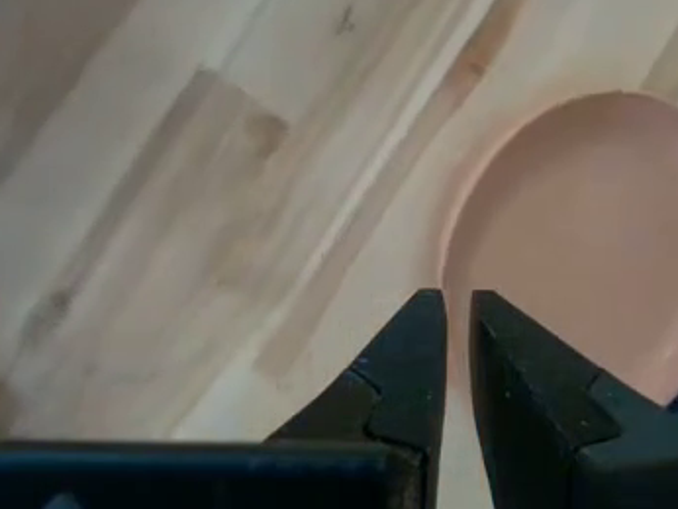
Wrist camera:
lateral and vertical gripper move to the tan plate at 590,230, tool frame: 8.7 cm right, then 7.0 cm down.
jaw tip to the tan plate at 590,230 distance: 24.4 cm.
